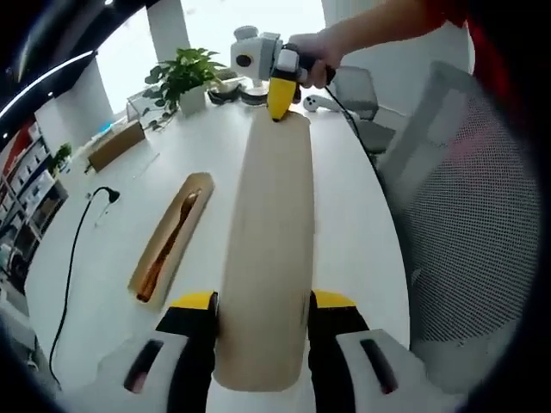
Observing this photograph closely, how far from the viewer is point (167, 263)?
0.20 meters

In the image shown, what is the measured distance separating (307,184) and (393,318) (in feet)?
0.59

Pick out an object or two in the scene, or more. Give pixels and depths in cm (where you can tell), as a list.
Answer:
- long flat wooden lid [269, 249]: 10.2 cm
- brown box [116, 144]
- green plant [182, 76]: 61.5 cm
- black cable [71, 258]
- white desk [112, 249]
- long wooden cutlery case [170, 239]: 23.6 cm

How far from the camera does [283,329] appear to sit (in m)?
0.08

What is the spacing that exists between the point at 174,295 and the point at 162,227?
106 millimetres

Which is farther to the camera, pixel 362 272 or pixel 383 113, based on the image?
pixel 383 113

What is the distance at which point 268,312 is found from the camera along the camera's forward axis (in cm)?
8.7

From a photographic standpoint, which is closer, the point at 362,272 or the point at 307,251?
the point at 307,251

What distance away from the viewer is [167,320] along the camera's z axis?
0.225 feet

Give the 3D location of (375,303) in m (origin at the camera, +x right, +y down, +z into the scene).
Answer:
(0.119, 0.106, 0.155)

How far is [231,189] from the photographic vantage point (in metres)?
0.31

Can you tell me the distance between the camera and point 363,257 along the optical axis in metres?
0.20

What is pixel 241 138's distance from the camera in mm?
445

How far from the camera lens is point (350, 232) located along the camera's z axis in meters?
0.22

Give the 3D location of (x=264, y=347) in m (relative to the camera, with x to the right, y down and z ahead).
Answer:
(-0.002, 0.076, 0.078)

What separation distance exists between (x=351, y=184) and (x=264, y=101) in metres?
0.53

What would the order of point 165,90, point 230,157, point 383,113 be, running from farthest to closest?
1. point 383,113
2. point 165,90
3. point 230,157

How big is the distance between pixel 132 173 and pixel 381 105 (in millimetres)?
1873
